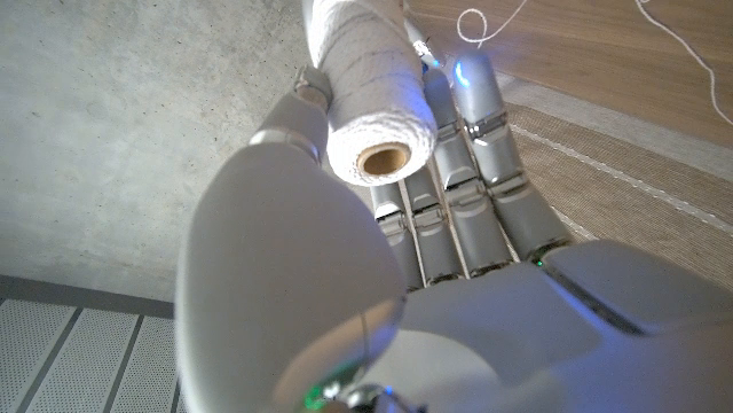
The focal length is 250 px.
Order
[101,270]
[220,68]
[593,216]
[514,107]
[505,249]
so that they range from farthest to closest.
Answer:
[101,270], [220,68], [514,107], [593,216], [505,249]

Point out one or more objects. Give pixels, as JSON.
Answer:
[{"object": "string spool", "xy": [369, 85]}]

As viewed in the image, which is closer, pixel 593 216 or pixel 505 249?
pixel 505 249

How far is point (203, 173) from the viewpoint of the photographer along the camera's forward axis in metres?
0.919

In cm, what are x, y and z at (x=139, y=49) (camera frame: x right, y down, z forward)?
(-63.3, -43.0, 70.2)

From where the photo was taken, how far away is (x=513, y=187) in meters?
0.100

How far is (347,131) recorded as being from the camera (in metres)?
0.104

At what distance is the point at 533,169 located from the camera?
0.558m

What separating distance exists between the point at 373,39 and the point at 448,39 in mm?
838

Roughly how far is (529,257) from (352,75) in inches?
3.79

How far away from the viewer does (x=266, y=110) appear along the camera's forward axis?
34.62 inches

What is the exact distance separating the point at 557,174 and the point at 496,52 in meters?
0.332

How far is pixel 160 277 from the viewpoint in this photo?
3.508ft

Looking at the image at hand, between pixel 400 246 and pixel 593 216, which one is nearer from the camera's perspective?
pixel 400 246

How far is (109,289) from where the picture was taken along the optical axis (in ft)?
3.357

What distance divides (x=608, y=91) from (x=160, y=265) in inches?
57.66

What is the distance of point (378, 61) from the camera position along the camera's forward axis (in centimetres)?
10.9

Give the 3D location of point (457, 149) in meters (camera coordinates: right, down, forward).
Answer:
(0.042, -0.029, 0.117)
